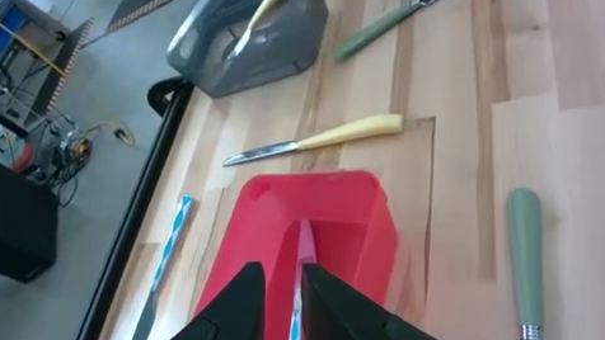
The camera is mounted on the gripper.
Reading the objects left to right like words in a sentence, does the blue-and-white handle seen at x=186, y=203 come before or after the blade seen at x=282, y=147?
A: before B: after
A
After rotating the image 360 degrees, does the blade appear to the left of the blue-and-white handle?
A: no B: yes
A
